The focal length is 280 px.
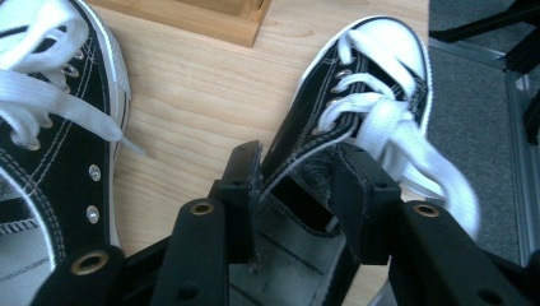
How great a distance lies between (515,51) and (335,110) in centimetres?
137.4

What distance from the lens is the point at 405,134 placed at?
0.390ft

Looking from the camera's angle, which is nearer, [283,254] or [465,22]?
[283,254]

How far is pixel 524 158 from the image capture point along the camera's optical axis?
91.4cm

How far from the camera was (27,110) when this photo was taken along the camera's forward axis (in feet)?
0.350

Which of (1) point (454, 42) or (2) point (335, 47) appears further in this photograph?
(1) point (454, 42)

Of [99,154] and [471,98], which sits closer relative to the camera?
[99,154]

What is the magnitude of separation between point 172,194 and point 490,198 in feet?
3.281

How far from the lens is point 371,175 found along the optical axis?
8.0 cm

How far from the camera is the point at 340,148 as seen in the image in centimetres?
10.2

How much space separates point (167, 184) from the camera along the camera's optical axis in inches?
7.05

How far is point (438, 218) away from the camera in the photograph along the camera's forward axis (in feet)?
0.217

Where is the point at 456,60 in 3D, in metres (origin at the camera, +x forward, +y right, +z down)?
(1.082, 0.737, -0.362)

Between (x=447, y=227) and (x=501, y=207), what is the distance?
1023mm

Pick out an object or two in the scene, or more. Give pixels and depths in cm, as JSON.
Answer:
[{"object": "three-shelf wooden shoe rack", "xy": [210, 15], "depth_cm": 23.5}]

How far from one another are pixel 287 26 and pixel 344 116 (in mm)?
159

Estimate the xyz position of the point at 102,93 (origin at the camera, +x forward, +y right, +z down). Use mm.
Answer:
(164, -100, -35)

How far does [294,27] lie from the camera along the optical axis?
25.1 centimetres
